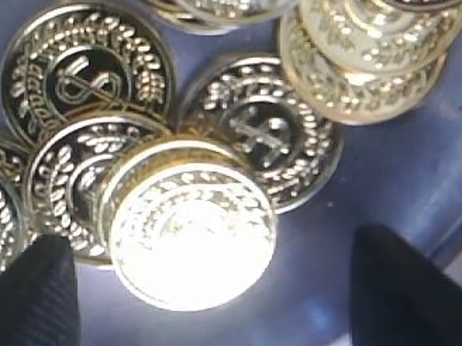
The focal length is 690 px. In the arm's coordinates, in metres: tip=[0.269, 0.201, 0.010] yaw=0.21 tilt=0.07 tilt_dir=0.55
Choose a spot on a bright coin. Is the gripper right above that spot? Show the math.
Bright coin: pixel (192, 235)
Going straight down, the gripper lands at: (202, 225)
Error right in the image ≈ -0.003 m
Error up in the image ≈ -0.003 m
Image right, in the arm's axes = (cos(yaw), sin(yaw)) = (cos(0.21), sin(0.21)) = (0.978, 0.208)
Image up, in the arm's axes = (-sin(yaw), cos(yaw)) = (-0.208, 0.978)
Move = error right · image right + error up · image up = -0.003 · (0.978, 0.208) + (-0.003) · (-0.208, 0.978) = (-0.002, -0.004) m
New position = tip + move = (0.269, 0.201) + (-0.002, -0.004) = (0.267, 0.197) m
Length of the move = √((-0.002)² + (-0.004)²) = 0.004 m
Lined up (within 0.02 m)? 0.004 < 0.02, so yes
